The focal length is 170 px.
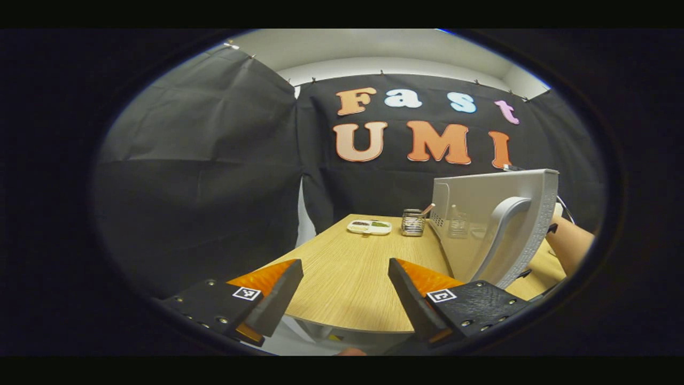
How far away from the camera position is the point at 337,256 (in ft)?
1.346

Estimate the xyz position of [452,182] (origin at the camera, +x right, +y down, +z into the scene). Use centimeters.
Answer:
(30.1, -4.3, 40.1)

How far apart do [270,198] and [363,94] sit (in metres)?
0.945

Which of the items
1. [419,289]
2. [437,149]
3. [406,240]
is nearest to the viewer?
[419,289]

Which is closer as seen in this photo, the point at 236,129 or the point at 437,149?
the point at 236,129

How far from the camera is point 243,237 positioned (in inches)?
27.32

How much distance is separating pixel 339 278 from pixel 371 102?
42.93 inches

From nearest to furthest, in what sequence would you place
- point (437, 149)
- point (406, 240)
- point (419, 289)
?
point (419, 289) → point (406, 240) → point (437, 149)

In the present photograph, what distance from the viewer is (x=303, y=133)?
109.2 centimetres

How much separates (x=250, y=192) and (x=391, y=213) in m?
0.787

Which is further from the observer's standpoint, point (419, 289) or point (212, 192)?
point (212, 192)

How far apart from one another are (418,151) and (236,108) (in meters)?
1.006

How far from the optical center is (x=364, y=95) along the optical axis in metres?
0.950

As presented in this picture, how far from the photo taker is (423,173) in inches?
35.11

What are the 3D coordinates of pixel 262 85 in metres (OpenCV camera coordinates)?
(-0.485, -0.747, 0.726)

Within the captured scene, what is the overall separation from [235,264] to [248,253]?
4.02 inches

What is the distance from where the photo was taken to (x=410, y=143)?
2.916 ft

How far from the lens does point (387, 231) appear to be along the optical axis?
58.3 cm

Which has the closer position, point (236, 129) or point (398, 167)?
point (236, 129)

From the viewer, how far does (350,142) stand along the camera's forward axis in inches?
39.49

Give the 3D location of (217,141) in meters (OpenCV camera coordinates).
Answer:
(-0.534, -0.260, 0.547)

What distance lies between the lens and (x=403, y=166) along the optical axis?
92.1 cm

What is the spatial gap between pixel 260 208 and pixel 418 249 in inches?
29.39
